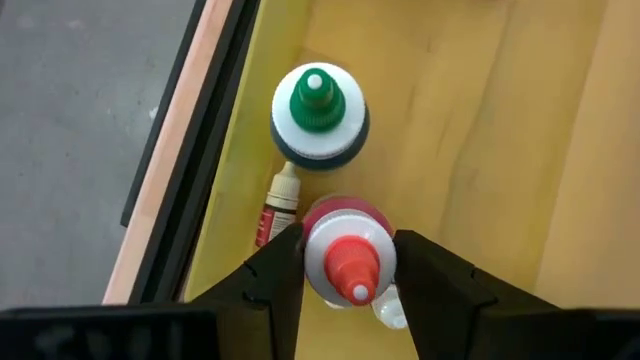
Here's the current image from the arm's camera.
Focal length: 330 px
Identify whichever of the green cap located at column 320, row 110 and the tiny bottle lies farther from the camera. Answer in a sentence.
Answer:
The tiny bottle, it's more distant.
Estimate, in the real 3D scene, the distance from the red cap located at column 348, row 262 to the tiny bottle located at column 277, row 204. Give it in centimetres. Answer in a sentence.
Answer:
The distance is about 9.3 cm.
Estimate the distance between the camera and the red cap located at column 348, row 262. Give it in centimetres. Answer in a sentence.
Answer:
I'd say 8.4 cm.
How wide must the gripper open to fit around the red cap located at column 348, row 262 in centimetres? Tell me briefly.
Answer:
Just about 1.5 cm.
